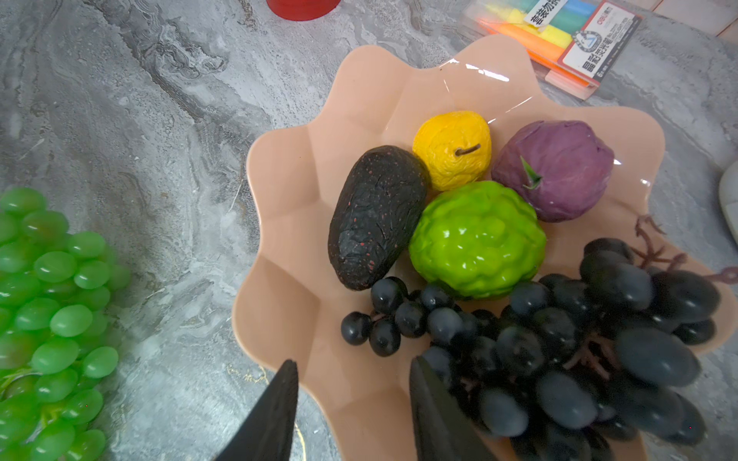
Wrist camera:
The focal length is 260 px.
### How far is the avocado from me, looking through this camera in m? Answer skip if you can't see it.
0.150

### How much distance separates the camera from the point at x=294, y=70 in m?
0.264

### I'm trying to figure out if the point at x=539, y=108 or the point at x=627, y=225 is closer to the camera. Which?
point at x=627, y=225

